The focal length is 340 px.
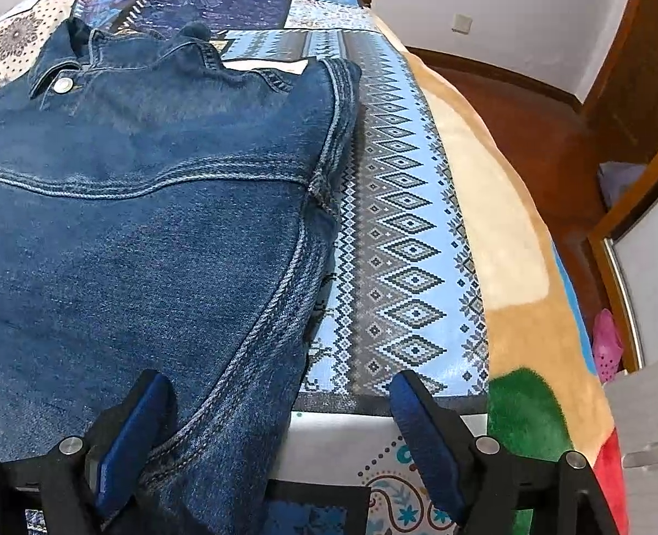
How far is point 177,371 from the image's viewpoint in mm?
103

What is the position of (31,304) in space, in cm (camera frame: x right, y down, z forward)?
(-12.6, 1.4, 10.4)

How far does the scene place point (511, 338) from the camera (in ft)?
0.421

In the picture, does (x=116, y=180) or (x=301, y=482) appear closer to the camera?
(x=301, y=482)

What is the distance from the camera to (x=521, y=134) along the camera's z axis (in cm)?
115.4

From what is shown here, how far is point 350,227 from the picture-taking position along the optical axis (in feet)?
0.491

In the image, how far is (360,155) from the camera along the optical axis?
17.5 centimetres

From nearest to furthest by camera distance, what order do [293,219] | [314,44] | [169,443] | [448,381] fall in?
1. [169,443]
2. [448,381]
3. [293,219]
4. [314,44]

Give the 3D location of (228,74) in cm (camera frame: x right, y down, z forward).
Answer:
(-6.9, -14.6, 21.6)

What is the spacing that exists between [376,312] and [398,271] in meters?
0.020

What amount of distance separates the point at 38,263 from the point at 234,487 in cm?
12.9

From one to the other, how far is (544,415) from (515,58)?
1817 millimetres

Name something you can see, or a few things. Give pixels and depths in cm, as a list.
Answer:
- patchwork bedspread (402, 233): 14.8 cm

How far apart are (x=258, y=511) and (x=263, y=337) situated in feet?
0.198

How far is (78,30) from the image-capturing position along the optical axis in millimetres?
209

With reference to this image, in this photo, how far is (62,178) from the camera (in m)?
0.139

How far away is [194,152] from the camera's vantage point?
0.507ft

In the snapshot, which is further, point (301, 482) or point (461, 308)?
point (461, 308)
